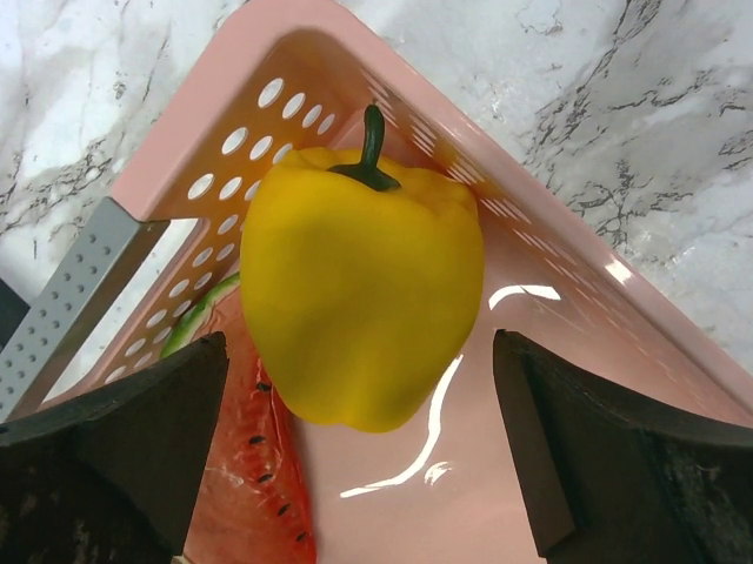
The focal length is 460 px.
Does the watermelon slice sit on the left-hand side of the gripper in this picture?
yes
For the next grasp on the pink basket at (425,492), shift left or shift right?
right
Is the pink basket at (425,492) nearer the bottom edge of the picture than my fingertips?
yes
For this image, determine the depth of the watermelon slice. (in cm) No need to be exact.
approx. 19 centimeters
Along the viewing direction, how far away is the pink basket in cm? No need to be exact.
approx. 20 centimeters
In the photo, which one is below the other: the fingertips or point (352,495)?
point (352,495)
